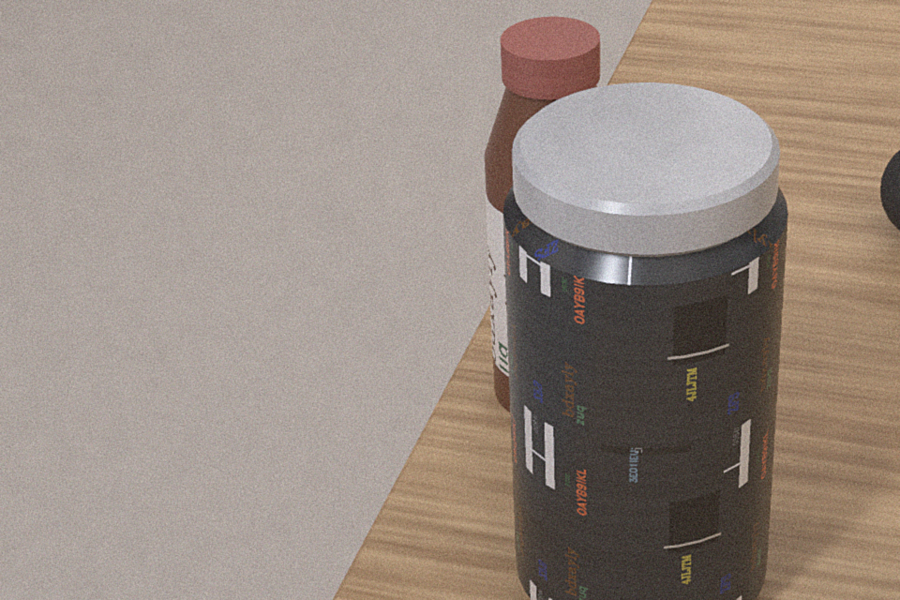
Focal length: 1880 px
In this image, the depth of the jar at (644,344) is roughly 46.8 cm.
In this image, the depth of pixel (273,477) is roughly 184.5 cm.
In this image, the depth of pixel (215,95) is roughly 253.5 cm.
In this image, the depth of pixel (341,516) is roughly 179.1 cm.
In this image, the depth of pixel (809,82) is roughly 81.3 cm.
